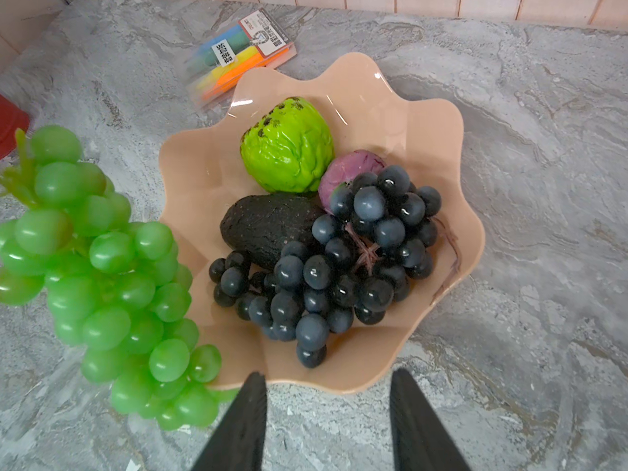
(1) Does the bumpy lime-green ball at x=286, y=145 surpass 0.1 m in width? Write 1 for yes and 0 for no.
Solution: 0
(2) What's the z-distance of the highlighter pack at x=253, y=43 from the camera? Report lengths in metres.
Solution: 0.41 m
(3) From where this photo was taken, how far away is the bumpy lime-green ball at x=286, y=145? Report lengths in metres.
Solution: 0.25 m
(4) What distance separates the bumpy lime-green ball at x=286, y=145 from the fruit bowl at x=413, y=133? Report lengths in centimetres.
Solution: 10 cm
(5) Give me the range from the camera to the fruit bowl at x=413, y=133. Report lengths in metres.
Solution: 0.27 m
